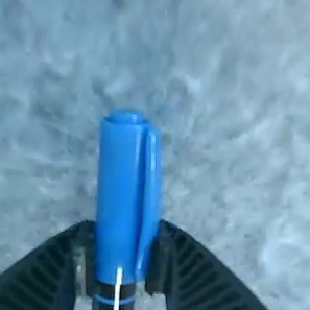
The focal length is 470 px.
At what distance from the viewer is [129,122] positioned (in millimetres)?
112

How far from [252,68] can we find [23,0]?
0.207 feet

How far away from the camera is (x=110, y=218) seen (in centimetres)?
11.7

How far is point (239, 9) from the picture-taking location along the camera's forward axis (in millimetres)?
122

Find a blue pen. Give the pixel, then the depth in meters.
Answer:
(127,186), 0.115 meters

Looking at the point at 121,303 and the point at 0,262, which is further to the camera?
the point at 0,262

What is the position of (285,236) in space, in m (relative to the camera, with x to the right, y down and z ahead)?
(0.039, 0.024, 0.144)

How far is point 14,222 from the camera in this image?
0.139 meters

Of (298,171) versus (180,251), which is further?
(298,171)

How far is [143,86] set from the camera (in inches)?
5.04

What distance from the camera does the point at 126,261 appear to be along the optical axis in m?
0.120

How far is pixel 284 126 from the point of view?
0.435 feet

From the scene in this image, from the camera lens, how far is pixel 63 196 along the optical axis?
0.451 ft

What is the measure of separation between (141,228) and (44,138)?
0.038 m

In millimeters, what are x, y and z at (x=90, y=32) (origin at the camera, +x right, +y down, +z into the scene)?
(-17, -32, 123)

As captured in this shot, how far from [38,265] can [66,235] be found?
14mm

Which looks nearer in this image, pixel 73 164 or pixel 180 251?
pixel 180 251
